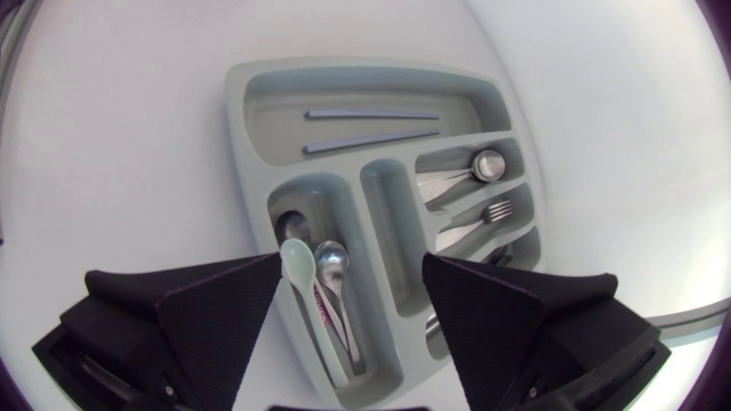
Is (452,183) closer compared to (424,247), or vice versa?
(424,247)

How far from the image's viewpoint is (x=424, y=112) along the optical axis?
293mm

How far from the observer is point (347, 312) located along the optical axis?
19.1cm

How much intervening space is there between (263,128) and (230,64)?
68mm

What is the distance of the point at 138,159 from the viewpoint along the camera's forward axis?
13.6 cm

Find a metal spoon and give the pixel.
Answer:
(331, 262)

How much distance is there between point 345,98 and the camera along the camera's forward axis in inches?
9.20

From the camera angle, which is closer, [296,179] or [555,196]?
[296,179]

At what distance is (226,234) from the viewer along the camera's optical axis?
0.16 m

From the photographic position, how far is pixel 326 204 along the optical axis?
0.19 metres

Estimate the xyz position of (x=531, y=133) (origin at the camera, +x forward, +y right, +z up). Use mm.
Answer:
(527, 440, 148)

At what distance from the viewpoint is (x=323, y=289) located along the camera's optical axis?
18.7 cm

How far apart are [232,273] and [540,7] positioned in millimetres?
737

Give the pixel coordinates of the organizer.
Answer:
(247, 126)

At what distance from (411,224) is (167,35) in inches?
10.69

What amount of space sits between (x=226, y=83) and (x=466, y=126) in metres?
0.31

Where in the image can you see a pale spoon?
(299, 263)

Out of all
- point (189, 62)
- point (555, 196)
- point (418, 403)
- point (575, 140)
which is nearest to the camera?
point (189, 62)

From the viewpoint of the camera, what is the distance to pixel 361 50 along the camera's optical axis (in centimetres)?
26.3

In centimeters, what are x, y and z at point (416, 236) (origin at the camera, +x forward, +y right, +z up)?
(19.9, 4.8, -3.5)
